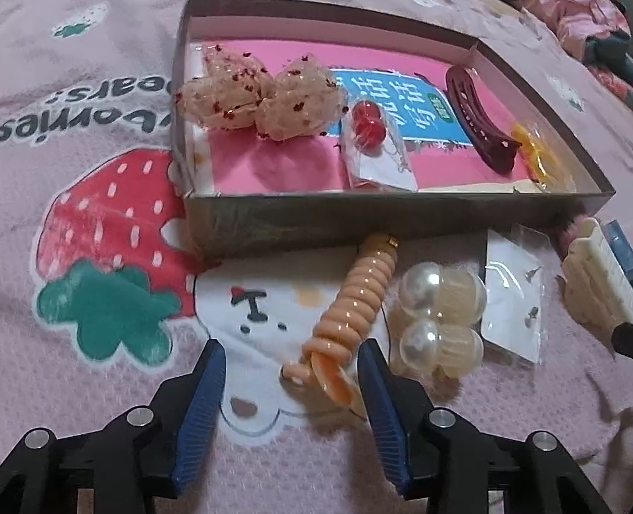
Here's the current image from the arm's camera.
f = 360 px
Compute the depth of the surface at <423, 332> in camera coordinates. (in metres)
0.122 m

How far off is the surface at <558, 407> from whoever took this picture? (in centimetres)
13.8 cm

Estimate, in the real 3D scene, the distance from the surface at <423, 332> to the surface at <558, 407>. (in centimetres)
9.9 cm

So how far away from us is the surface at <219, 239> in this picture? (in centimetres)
13.5 cm

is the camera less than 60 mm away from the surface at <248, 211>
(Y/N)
N

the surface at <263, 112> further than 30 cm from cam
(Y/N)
N

